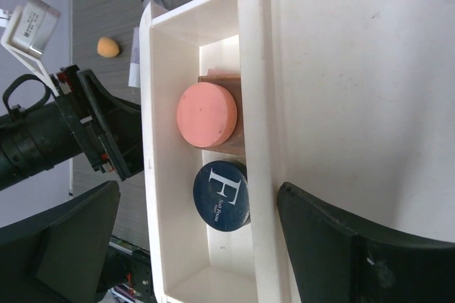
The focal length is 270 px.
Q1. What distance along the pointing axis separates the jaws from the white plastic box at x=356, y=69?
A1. About 3.5 centimeters along the axis.

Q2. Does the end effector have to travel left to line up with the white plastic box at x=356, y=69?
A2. Nope

